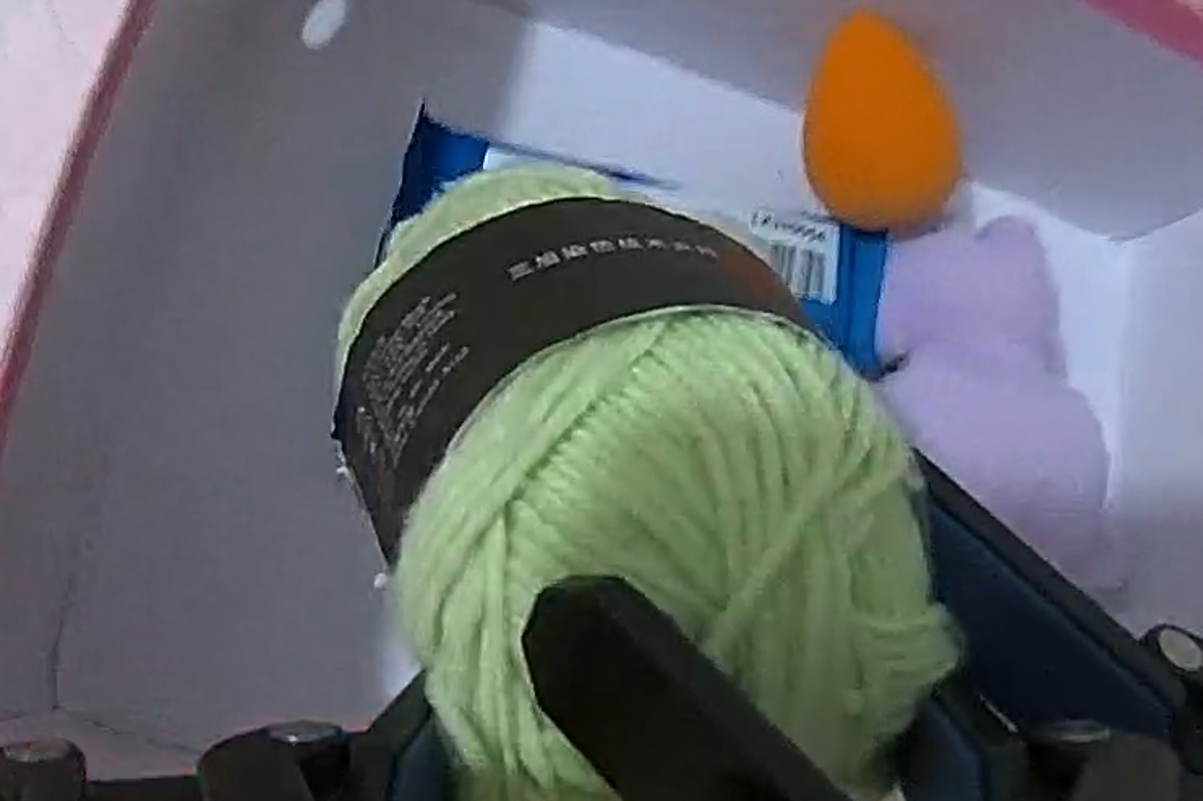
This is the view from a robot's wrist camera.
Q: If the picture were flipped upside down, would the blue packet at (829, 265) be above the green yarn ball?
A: no
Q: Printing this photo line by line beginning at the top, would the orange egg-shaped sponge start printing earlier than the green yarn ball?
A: yes
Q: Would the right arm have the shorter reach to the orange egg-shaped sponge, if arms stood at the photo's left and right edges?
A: yes
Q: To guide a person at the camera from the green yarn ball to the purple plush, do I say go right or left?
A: right
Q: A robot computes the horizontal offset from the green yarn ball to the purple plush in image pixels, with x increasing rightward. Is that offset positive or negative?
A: positive
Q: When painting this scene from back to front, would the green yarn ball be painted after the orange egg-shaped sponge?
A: yes
